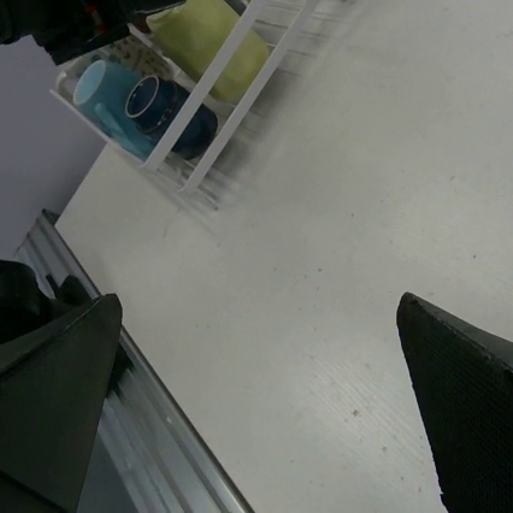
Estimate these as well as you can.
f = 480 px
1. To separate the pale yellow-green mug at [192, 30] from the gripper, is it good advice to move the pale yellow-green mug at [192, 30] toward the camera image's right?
no
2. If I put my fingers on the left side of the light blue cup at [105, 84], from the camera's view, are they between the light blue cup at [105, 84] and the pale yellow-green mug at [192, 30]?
no
